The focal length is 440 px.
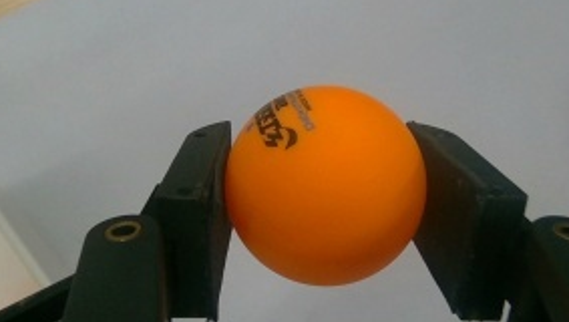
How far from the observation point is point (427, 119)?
11.36 inches

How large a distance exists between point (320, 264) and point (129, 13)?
26.2 centimetres

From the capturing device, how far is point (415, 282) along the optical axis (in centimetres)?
24.4

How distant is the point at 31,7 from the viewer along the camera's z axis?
27.9 centimetres

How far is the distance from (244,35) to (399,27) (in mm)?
114

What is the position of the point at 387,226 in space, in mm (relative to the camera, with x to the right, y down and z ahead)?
(19, 12, 81)

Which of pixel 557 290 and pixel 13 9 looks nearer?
pixel 557 290

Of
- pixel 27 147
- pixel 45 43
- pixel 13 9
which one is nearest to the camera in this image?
pixel 27 147

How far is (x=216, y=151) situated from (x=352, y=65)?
22.4 cm

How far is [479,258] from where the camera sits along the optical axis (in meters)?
0.08

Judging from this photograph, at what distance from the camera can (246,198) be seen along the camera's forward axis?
0.08m

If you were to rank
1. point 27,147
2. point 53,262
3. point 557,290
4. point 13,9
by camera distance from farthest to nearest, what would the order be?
point 13,9 → point 27,147 → point 53,262 → point 557,290

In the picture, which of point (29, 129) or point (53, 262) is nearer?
point (53, 262)

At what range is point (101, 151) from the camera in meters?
0.25

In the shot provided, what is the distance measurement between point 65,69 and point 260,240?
9.23 inches

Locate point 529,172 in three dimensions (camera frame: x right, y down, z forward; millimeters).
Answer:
(158, 7, 285)

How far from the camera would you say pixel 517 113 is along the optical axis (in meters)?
0.30

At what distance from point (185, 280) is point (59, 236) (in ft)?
0.59

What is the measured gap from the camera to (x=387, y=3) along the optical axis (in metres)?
0.33

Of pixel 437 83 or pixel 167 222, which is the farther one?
pixel 437 83

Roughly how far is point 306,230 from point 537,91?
11.77 inches

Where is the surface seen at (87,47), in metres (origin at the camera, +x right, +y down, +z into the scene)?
(-0.126, -0.072, 0.273)

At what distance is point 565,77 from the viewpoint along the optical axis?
0.32m
